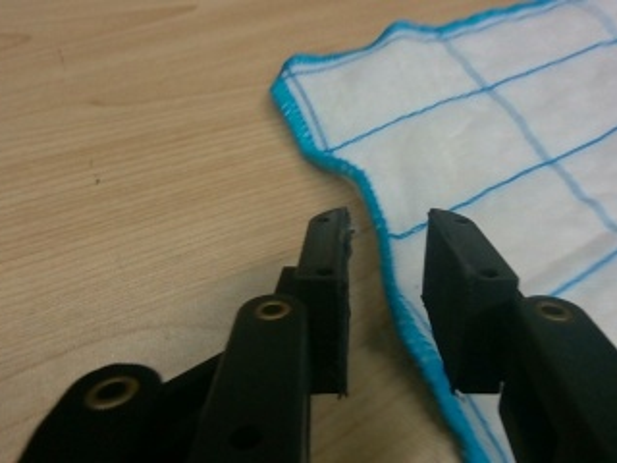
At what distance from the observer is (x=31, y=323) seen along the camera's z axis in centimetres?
12.7

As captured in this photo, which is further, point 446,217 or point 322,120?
point 322,120

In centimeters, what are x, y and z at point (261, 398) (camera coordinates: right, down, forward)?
(-0.6, 2.1, 5.3)

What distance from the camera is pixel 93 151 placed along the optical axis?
0.527 ft

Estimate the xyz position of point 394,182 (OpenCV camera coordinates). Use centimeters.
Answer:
(3.2, -1.8, 15.4)

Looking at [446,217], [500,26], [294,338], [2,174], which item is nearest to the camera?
[294,338]

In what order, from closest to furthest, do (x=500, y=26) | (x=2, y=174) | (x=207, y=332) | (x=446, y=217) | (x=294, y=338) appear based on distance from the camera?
(x=294, y=338) → (x=446, y=217) → (x=207, y=332) → (x=2, y=174) → (x=500, y=26)

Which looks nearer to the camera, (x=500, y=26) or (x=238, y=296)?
(x=238, y=296)

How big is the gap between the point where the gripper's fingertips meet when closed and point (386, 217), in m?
0.037

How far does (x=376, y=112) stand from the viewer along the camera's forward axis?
17.3 cm

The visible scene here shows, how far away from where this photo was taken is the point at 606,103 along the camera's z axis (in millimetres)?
179

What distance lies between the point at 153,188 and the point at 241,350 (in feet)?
0.346

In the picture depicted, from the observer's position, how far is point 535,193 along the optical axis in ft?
0.499

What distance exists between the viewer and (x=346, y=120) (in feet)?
0.558

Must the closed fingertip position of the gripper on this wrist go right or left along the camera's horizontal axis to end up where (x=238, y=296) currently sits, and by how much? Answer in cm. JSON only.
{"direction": "left", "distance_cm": 4.2}

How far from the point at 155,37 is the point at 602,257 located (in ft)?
0.675

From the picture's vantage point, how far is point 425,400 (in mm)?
115

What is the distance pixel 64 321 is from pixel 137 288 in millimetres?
21

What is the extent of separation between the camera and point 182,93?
177 millimetres

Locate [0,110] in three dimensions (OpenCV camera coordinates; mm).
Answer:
(-116, -46, 170)

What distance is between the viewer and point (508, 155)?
0.531 feet

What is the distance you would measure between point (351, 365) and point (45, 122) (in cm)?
14.5

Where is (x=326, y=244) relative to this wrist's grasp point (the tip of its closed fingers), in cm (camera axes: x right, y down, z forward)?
(-1.7, -0.5, -2.6)

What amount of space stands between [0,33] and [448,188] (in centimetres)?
20.2

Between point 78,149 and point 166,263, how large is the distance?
0.061 meters

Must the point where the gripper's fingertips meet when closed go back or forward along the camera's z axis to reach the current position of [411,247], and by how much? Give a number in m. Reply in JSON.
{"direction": "forward", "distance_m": 0.028}

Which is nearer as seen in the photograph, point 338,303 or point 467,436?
point 338,303
